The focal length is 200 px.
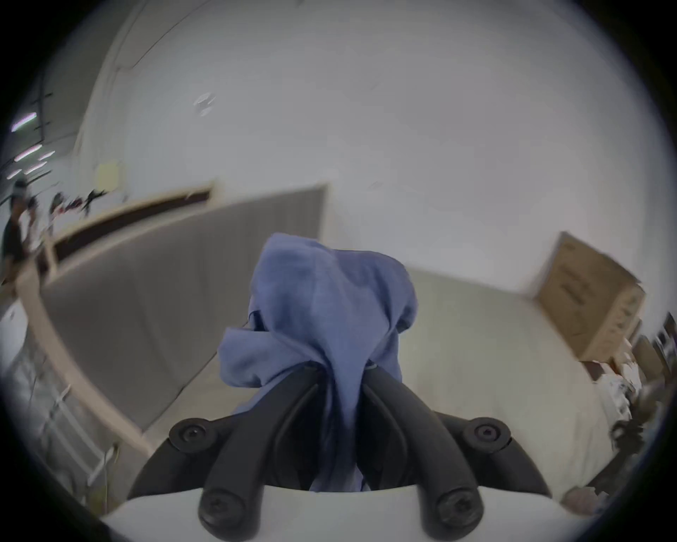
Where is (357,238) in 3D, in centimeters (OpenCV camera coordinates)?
(10.7, -19.0, 112.5)

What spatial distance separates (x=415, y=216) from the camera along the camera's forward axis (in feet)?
3.24

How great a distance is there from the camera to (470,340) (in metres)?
0.60

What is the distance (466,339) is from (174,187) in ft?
7.74

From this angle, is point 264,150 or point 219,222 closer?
point 219,222

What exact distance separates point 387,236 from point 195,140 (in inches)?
65.48

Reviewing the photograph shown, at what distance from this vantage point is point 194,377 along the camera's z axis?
38.0 centimetres

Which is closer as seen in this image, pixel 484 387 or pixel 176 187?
pixel 484 387

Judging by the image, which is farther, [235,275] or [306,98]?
[306,98]

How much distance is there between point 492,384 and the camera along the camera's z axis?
42.0 cm

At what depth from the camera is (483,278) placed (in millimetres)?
995

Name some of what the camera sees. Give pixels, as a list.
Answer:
- cloth [330, 312]

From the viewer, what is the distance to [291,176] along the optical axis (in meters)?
1.07

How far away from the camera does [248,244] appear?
1.764 feet

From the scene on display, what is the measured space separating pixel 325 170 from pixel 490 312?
1118 mm

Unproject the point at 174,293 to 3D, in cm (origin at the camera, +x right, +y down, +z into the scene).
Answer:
(-33.7, 4.3, 32.0)

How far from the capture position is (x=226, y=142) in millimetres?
1065

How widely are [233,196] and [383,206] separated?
3.332ft
